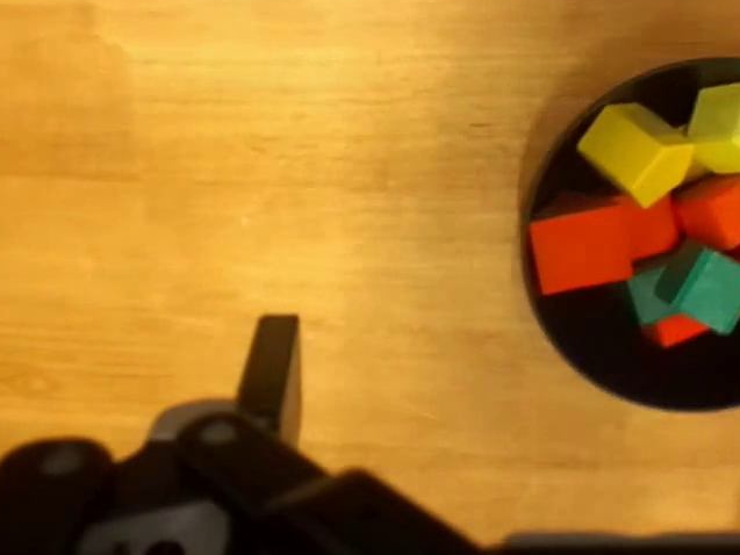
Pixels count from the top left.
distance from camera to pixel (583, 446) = 49.4 cm
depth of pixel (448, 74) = 45.4 cm
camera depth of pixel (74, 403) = 52.5 cm
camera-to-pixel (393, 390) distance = 49.9 cm
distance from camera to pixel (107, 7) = 46.5 cm
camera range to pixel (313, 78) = 46.2 cm
